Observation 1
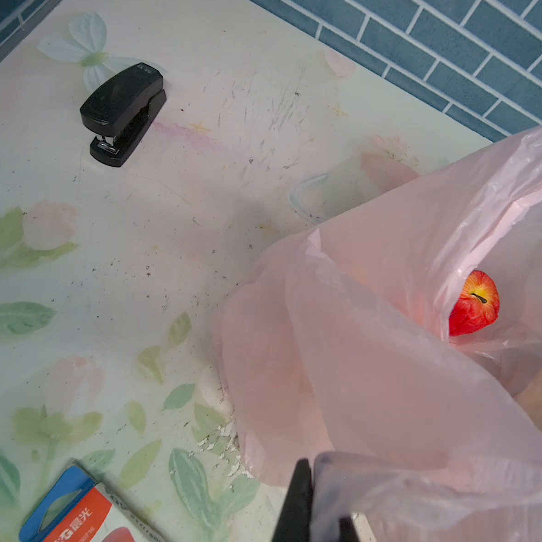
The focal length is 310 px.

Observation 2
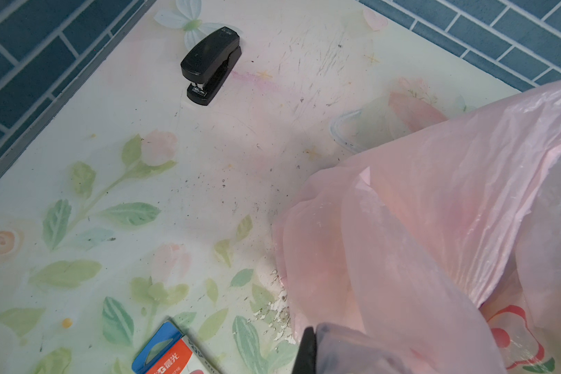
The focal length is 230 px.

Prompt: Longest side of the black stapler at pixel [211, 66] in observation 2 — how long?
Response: Around 106 mm, longest side.

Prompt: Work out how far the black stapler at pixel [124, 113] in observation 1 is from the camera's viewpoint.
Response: About 284 mm.

